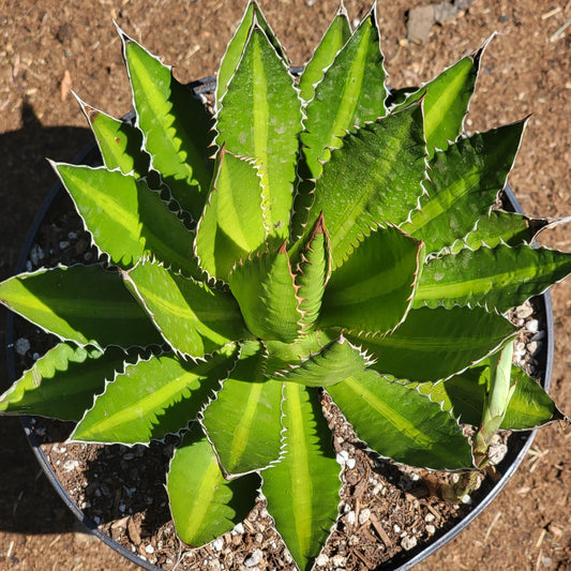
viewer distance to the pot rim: 480 mm.
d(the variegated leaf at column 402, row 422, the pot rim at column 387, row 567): 116 mm.
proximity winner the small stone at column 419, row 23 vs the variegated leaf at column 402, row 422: The variegated leaf.
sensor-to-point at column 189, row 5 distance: 604 mm.
